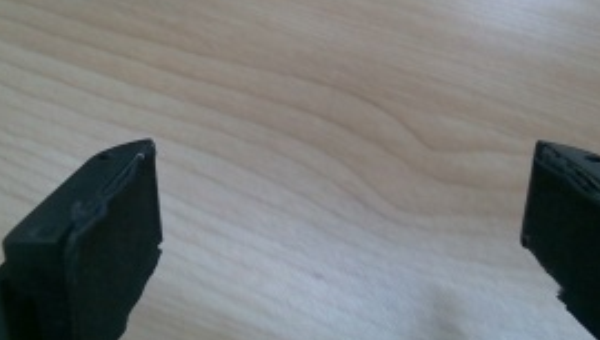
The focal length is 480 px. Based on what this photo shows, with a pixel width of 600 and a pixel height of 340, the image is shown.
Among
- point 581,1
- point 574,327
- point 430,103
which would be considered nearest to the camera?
point 574,327

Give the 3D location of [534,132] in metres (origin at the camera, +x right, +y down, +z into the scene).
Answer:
(0.079, -0.013, 0.162)

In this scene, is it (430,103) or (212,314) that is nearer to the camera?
(212,314)

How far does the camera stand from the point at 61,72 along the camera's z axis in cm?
18.4

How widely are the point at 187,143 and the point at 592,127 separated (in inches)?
5.41

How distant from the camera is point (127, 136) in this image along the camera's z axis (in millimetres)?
168

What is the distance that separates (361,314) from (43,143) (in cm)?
12.2

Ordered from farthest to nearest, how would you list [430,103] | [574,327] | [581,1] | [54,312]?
[581,1], [430,103], [574,327], [54,312]

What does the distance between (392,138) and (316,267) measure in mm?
51

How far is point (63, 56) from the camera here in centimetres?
18.9

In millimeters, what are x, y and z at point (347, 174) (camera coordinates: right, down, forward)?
(15, 1, 158)

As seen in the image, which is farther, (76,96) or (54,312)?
(76,96)

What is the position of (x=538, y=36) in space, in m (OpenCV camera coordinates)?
(0.092, -0.052, 0.183)

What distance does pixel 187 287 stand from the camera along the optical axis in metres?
0.142

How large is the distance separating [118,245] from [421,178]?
0.103 m

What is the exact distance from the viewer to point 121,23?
7.71 inches

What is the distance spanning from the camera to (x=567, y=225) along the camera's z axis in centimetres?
8.4

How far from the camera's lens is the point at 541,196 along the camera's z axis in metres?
0.090

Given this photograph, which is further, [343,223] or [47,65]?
[47,65]

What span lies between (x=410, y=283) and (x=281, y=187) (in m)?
0.049

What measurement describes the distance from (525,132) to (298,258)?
8.8 cm

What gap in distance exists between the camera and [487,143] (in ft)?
0.528

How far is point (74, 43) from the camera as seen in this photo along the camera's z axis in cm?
19.2
